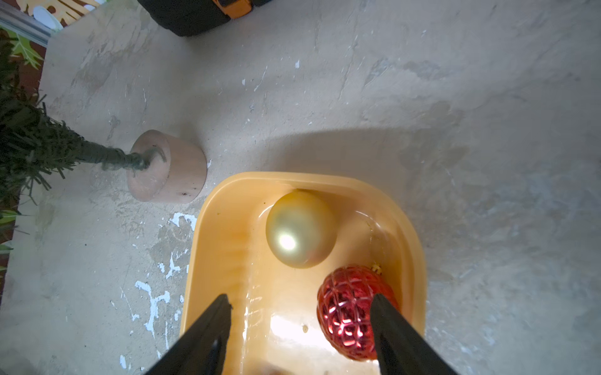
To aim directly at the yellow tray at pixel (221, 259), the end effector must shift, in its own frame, down.
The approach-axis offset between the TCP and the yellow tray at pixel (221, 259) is 7.4 centimetres.
